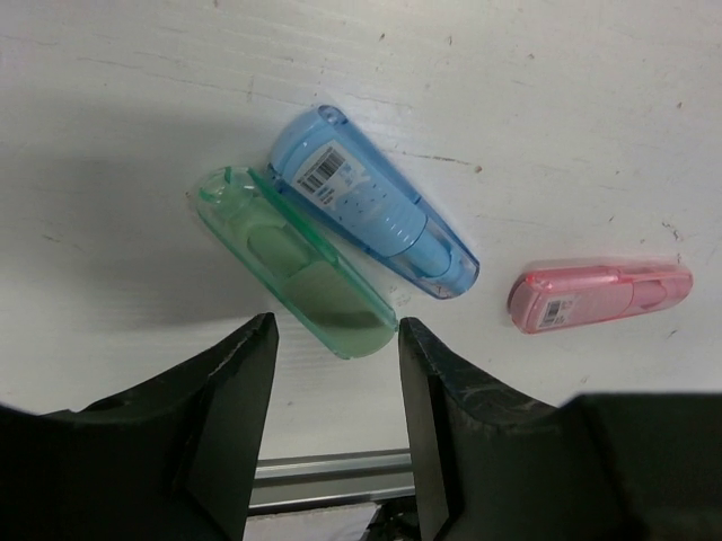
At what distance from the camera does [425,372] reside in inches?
3.68

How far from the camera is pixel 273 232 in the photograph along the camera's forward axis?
128 mm

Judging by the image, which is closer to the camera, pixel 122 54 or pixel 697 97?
pixel 122 54

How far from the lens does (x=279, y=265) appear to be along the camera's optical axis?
134mm

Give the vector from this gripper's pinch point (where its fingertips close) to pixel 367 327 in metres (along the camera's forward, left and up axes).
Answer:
(0.006, -0.010, -0.002)

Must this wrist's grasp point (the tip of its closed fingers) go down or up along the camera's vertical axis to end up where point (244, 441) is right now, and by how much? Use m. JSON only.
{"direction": "down", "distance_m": 0.024}

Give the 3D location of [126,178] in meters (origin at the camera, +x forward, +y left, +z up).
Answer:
(0.119, 0.061, 0.026)

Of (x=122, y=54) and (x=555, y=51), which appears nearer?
(x=122, y=54)

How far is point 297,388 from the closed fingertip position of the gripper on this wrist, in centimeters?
5.0

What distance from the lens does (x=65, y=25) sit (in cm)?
9.7

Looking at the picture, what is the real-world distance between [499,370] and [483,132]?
121 mm

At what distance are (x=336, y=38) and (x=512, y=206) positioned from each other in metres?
0.083

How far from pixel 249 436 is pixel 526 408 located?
7.2cm

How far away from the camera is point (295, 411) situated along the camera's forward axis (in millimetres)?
194

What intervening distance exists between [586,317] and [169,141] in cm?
16.8

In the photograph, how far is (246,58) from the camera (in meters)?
0.109

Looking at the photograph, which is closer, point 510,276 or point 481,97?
point 481,97

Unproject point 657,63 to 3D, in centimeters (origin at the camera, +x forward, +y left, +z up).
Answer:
(13.6, -9.5, 6.6)

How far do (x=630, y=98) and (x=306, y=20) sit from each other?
0.350 feet

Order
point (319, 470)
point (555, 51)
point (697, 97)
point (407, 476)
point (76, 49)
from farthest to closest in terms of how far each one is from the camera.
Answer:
point (407, 476) > point (319, 470) > point (697, 97) > point (555, 51) > point (76, 49)

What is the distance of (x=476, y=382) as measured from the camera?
87 mm

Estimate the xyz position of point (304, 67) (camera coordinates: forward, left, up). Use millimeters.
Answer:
(113, 12, 53)

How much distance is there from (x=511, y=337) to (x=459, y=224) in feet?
0.238

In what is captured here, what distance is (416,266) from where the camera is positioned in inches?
5.73

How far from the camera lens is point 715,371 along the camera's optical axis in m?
0.267

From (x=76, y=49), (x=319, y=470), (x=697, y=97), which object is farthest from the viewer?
(x=319, y=470)

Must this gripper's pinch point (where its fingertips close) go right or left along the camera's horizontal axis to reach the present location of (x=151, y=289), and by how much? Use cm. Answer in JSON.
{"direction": "left", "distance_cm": 5.9}
